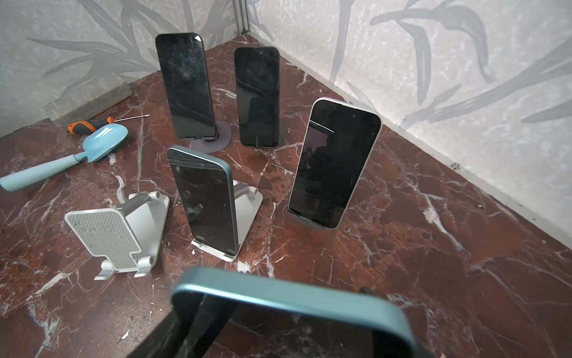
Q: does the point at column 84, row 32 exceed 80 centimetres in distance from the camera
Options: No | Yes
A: No
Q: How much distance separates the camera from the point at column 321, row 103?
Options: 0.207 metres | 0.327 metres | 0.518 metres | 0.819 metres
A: 0.207 metres
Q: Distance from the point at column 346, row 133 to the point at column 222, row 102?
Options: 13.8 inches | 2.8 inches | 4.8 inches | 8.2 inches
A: 13.8 inches
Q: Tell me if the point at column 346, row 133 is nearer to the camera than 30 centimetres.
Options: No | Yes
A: Yes
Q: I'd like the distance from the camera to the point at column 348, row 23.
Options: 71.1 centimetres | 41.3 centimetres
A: 41.3 centimetres
